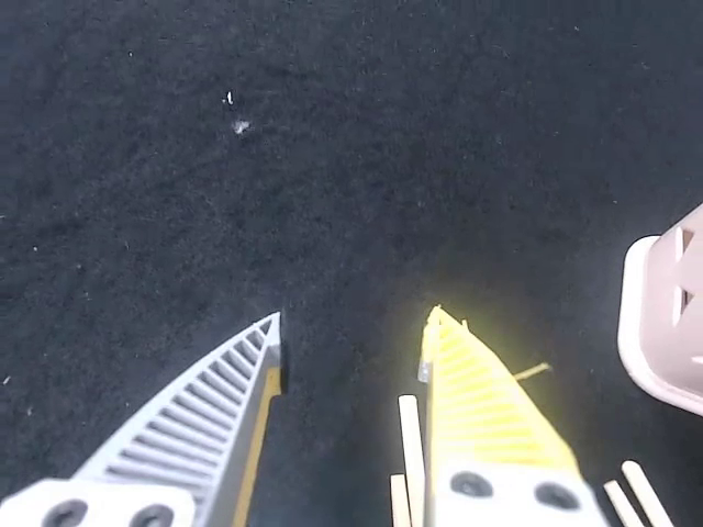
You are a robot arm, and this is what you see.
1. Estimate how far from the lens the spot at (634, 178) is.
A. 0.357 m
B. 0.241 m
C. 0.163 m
B
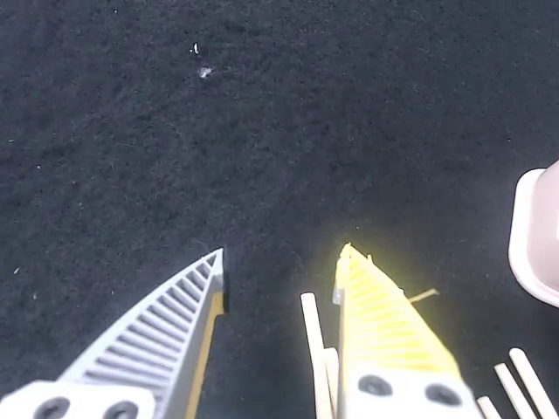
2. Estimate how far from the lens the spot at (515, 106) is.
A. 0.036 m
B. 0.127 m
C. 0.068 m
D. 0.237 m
D
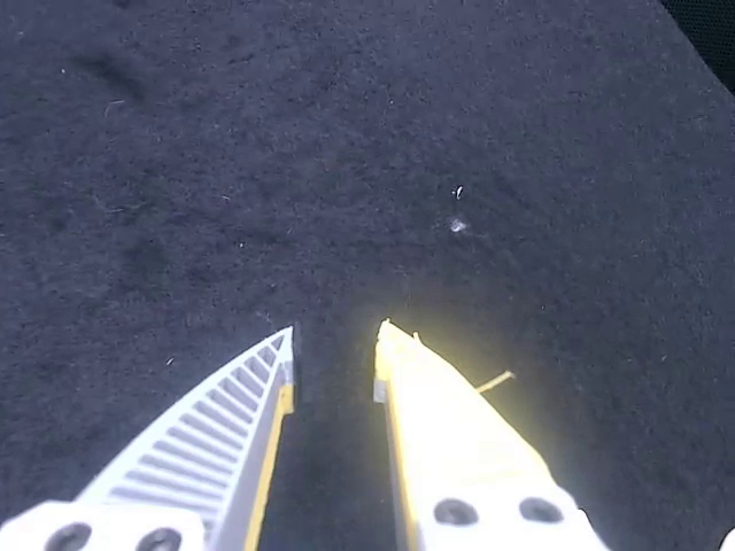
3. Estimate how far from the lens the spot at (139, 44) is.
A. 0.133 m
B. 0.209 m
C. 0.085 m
B
